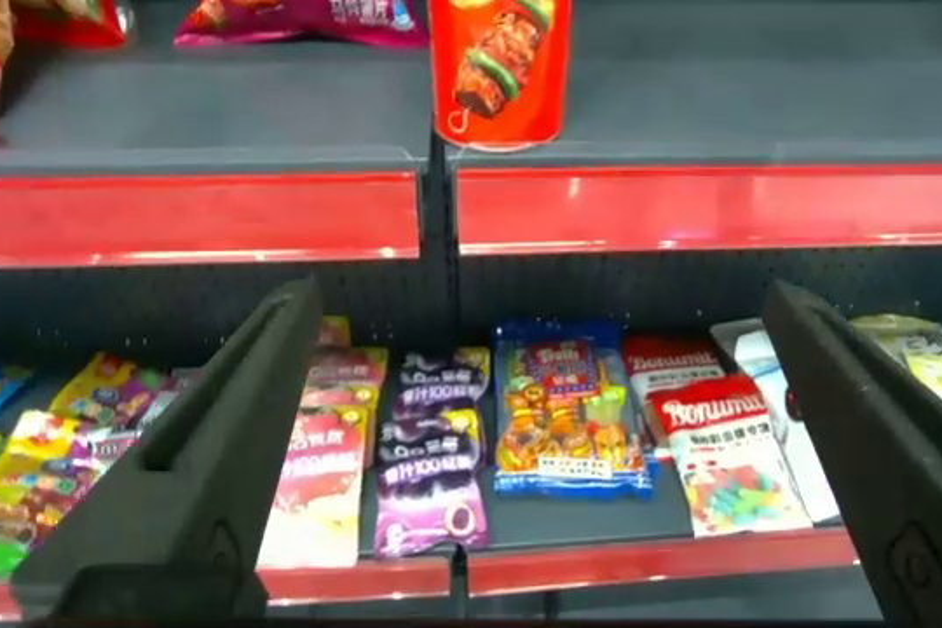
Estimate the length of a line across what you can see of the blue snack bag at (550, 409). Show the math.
Real size ≈ 15.3 cm
Endpoints: (499, 409), (635, 409)
Size in pixels = 635 - 499 = 136 px
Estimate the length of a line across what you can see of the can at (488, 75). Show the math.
Real size ≈ 6.1 cm
Endpoints: (433, 75), (566, 75)
Size in pixels = 566 - 433 = 133 px
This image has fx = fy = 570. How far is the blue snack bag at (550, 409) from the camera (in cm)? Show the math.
Distance = focal length * real size / size in pixels = 570 * 15.3 / 136 = 64.1 cm
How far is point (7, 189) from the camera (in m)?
0.250
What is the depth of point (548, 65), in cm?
25.1
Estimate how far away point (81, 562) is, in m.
0.065
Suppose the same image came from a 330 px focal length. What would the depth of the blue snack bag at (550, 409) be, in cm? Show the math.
Distance = focal length * real size / size in pixels = 330 * 15.3 / 136 = 37.1 cm
